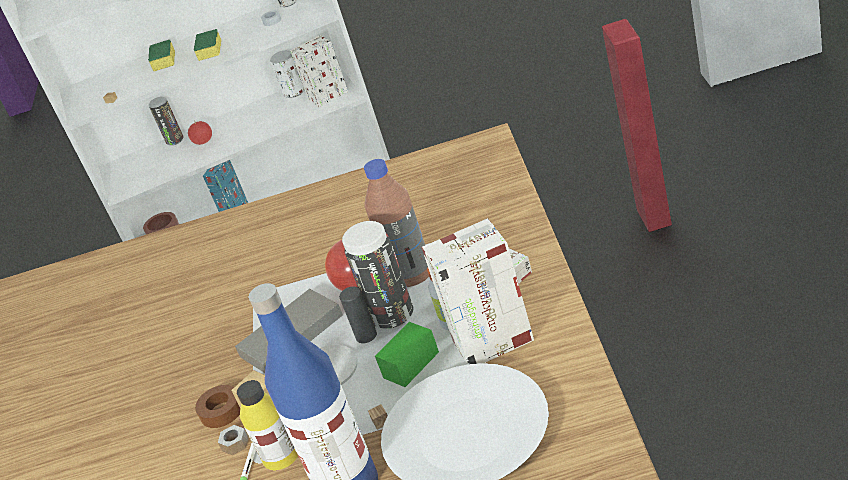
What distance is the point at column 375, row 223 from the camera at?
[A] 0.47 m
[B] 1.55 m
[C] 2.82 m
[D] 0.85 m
[B] 1.55 m
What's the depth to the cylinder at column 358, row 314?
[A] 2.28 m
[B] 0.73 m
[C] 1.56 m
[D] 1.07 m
[C] 1.56 m
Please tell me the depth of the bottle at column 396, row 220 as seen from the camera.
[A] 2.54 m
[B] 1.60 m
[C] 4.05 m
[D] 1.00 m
[B] 1.60 m
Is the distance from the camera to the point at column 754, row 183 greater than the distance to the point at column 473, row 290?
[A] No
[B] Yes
[B] Yes
